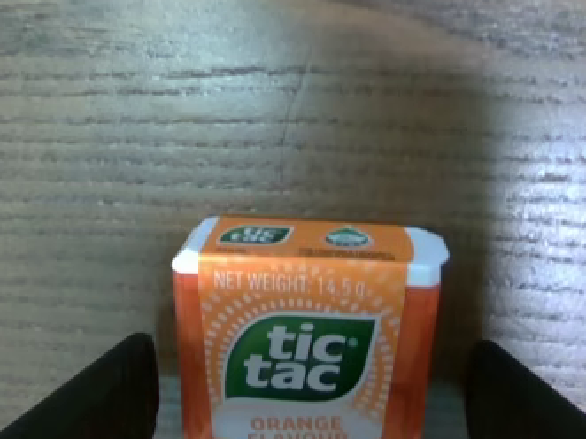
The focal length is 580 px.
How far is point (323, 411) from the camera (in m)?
0.085
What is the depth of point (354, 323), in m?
0.081
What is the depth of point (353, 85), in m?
0.088
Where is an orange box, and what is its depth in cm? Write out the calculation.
Pixel: (305, 294)
Edge pixels: (179, 347), (431, 347)
Size in pixels = 431 − 179 = 252 px
True size ≈ 3.7 cm
Depth = focal length × true size ÷ size in pixels = 580 × 3.7 ÷ 252 = 8.5 cm
